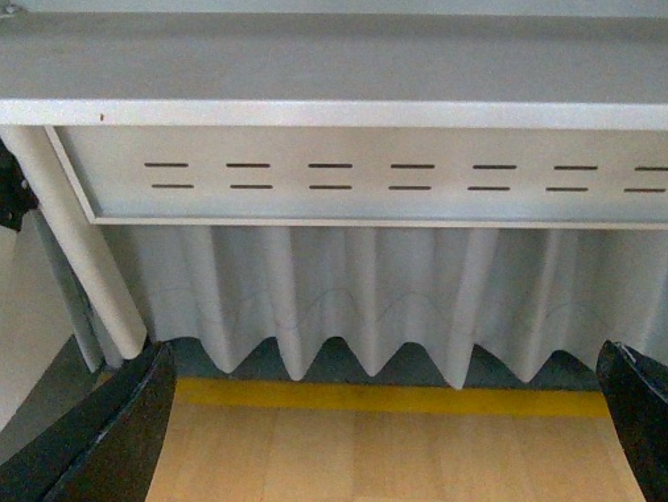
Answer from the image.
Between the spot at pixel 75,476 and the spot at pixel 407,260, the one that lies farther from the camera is the spot at pixel 407,260.
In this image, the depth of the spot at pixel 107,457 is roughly 7.6 cm.
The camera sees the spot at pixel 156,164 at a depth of 54.9 cm.
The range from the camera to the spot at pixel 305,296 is 77.6 cm.
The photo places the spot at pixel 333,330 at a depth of 81.4 cm.
